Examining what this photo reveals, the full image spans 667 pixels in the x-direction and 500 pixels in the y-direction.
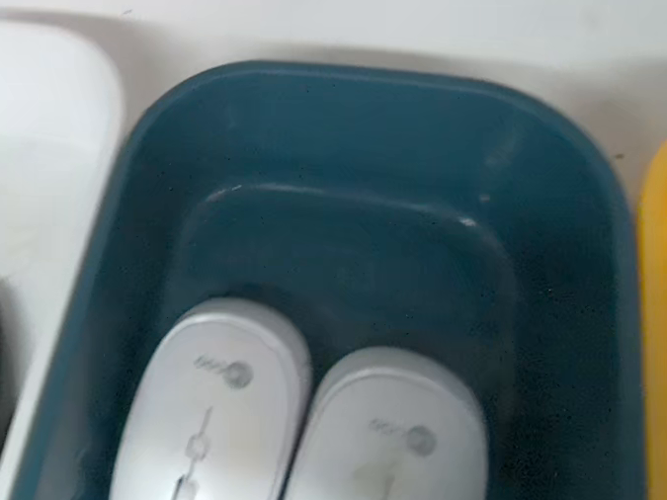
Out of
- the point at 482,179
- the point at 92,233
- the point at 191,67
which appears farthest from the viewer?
the point at 191,67

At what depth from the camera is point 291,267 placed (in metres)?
0.289

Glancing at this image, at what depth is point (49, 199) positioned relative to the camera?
0.296m

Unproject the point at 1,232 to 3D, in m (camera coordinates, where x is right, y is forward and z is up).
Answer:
(-0.155, 0.288, 0.008)

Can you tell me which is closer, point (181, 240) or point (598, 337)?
point (598, 337)

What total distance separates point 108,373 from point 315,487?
80 mm

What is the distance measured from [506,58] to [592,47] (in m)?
0.036

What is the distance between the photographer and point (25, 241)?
287 millimetres

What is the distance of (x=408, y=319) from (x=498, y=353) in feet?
0.108

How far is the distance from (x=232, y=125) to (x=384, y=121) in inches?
2.28

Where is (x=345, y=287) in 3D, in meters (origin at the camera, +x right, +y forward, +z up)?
(0.002, 0.288, -0.014)

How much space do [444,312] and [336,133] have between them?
78 millimetres

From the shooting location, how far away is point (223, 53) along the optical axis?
340 millimetres

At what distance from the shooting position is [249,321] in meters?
0.250

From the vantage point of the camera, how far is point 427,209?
0.299m

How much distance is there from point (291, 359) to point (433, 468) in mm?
55

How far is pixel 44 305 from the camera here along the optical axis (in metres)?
0.275

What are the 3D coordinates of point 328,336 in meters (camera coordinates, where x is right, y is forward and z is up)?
(-0.004, 0.280, -0.032)

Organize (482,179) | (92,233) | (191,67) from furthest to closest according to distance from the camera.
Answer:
(191,67) > (482,179) > (92,233)

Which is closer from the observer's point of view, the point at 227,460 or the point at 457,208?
the point at 227,460

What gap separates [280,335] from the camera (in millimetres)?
250

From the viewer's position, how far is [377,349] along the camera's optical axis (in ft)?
0.856

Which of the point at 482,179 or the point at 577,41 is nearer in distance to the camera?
the point at 482,179
